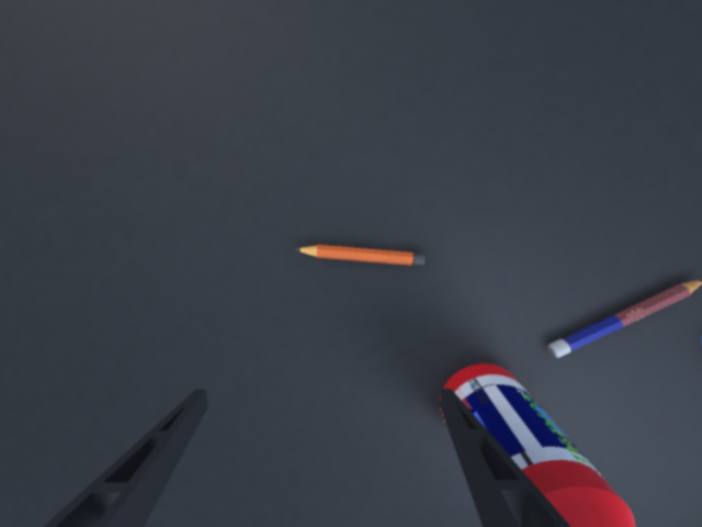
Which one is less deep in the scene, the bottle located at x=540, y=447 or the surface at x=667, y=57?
the bottle located at x=540, y=447

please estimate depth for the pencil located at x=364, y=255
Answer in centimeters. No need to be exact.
22 cm

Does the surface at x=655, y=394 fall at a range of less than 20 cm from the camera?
no

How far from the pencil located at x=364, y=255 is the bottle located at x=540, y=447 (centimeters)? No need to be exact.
15 cm

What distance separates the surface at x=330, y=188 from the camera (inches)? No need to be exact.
9 in

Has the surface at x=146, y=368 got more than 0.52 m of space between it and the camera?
no

